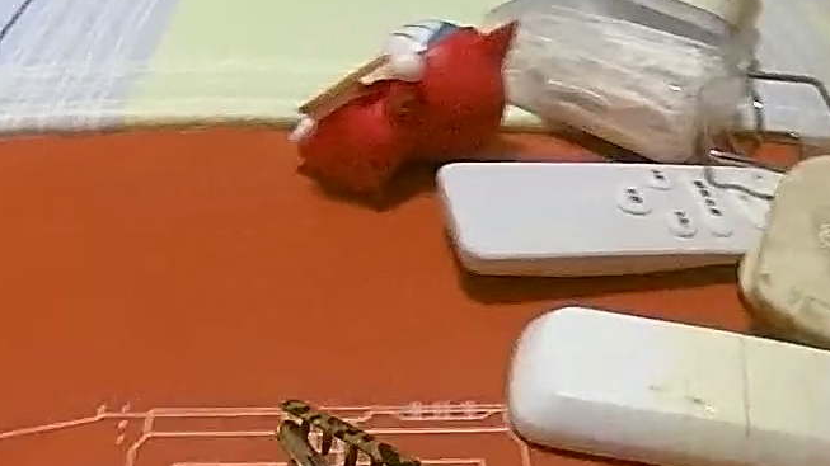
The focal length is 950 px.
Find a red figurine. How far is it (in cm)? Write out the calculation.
Position in the image: (428, 103)
Endpoints: (297, 148), (502, 66)
Span in the image = sqrt((502 - 297)^2 + (148 - 66)^2) = 221 px
True span: about 6.7 cm
Depth = focal length * true span / span in the image = 950 * 6.7 / 221 = 28.8 cm
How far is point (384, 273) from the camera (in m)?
0.257
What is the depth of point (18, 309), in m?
0.238
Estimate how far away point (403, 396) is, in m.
0.226
